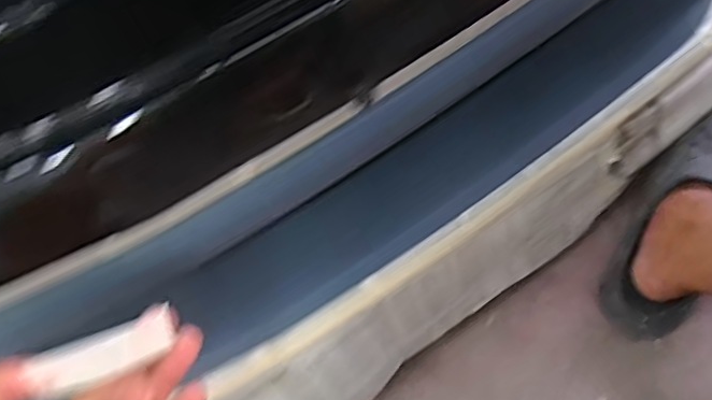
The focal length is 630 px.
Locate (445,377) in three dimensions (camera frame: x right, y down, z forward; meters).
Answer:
(0.095, 0.184, 0.640)

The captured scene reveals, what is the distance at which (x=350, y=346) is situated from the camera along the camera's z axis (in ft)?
1.77

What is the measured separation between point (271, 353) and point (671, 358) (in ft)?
1.37

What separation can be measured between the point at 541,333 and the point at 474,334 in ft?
0.23

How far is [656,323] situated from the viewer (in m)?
0.60

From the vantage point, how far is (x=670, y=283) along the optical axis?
0.59 metres

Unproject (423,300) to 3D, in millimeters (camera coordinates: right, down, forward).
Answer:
(62, 90, 559)

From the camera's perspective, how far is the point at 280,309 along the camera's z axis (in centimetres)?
58.4

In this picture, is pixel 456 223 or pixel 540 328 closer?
pixel 456 223

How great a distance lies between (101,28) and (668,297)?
0.57 metres

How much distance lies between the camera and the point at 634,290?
610mm

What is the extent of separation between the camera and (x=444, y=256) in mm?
537

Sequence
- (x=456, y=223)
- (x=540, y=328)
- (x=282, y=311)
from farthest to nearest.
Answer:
(x=540, y=328)
(x=282, y=311)
(x=456, y=223)

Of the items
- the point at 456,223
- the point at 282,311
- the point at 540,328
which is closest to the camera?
the point at 456,223

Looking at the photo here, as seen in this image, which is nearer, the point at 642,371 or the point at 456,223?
the point at 456,223

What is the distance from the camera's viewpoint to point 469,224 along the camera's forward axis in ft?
1.74

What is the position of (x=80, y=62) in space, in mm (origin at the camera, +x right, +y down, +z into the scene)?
(-220, -111, 565)

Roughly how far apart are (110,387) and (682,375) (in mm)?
560

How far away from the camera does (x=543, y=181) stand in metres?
0.54

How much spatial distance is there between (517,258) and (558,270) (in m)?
0.08

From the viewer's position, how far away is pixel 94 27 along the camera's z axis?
1.824 ft

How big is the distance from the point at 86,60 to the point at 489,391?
0.47 m
